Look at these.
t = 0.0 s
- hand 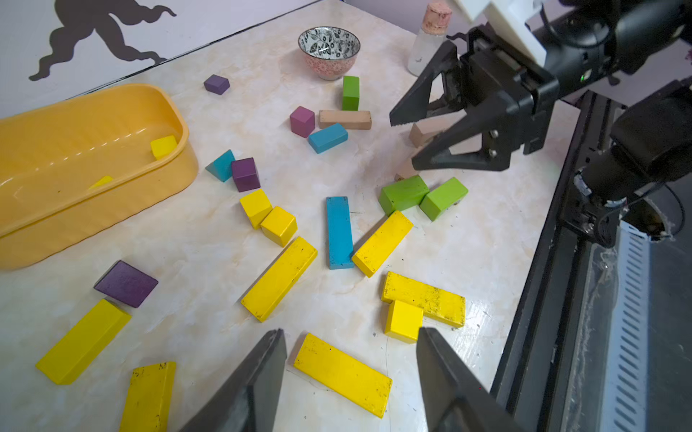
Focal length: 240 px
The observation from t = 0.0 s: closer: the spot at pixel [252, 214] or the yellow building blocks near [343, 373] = the yellow building blocks near [343, 373]
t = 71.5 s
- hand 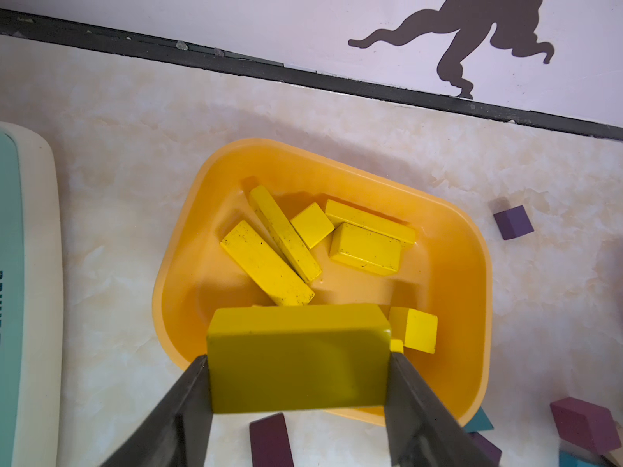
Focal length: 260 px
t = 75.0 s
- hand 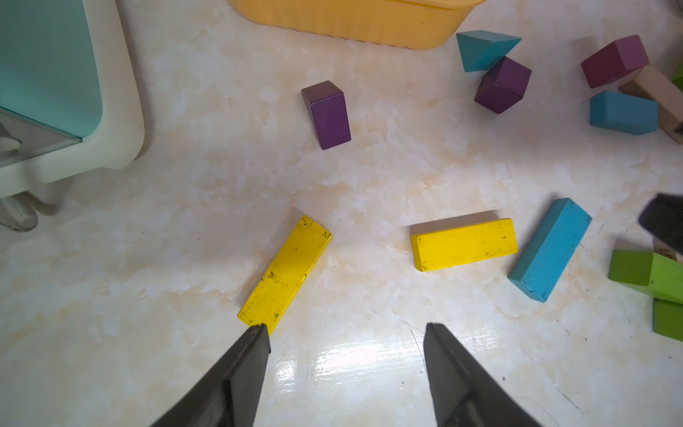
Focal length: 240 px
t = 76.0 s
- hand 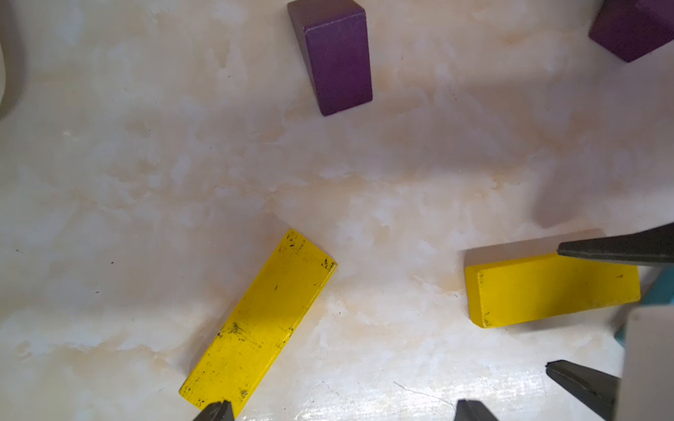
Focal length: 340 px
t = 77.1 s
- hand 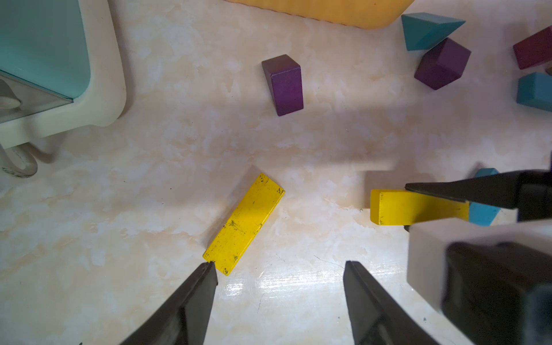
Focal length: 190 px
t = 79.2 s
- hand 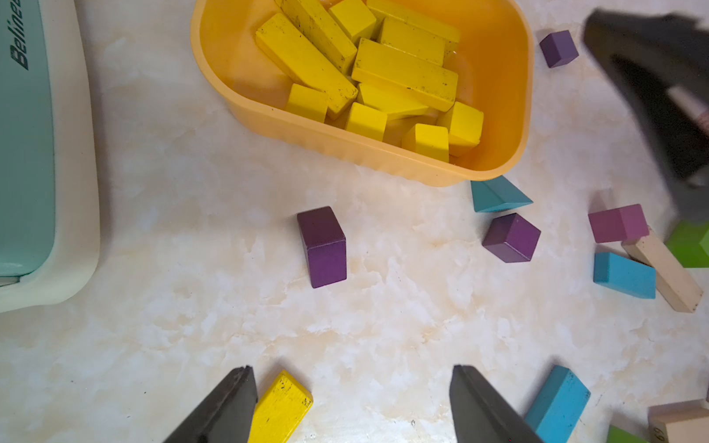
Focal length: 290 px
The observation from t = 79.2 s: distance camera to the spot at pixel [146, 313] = 202 mm
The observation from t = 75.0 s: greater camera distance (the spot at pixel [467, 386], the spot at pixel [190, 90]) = the spot at pixel [190, 90]
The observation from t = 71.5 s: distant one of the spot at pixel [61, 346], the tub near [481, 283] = the tub near [481, 283]
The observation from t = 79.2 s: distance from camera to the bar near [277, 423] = 198 mm
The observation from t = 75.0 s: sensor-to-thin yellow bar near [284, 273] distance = 189 mm
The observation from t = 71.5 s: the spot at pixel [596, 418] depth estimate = 262 mm
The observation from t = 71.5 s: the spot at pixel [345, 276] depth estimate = 261 mm
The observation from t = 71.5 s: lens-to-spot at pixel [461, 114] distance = 375 mm
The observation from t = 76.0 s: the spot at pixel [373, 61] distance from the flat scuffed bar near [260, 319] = 137 mm
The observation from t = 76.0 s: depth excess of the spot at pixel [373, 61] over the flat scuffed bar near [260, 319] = 27 mm
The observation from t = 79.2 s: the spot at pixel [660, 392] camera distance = 298 mm
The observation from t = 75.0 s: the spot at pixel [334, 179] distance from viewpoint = 216 mm
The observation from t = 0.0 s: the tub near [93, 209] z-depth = 256 mm
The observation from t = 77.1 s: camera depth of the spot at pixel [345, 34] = 213 mm
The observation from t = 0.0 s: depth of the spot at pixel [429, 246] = 319 mm
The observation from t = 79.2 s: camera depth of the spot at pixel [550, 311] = 282 mm
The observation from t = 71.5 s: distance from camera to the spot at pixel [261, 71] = 303 mm
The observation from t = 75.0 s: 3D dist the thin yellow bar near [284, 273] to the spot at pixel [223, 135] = 125 mm
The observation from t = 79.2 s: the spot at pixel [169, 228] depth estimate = 214 mm
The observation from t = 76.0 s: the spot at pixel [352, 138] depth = 181 mm
